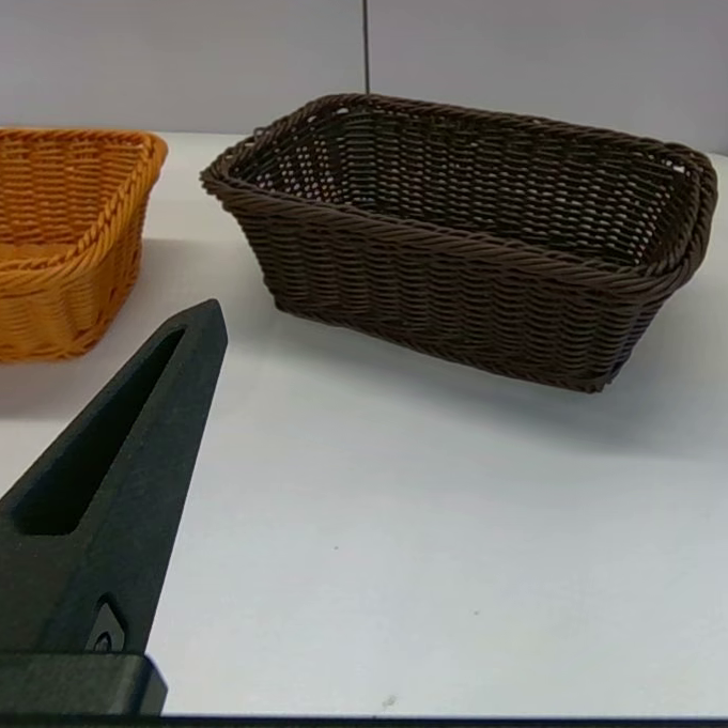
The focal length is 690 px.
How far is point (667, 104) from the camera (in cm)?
66.3
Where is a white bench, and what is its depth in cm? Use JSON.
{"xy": [404, 557], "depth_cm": 30.3}
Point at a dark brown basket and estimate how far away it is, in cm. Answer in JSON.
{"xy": [466, 247], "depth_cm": 33.7}
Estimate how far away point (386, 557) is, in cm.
30.3
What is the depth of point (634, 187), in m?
0.461
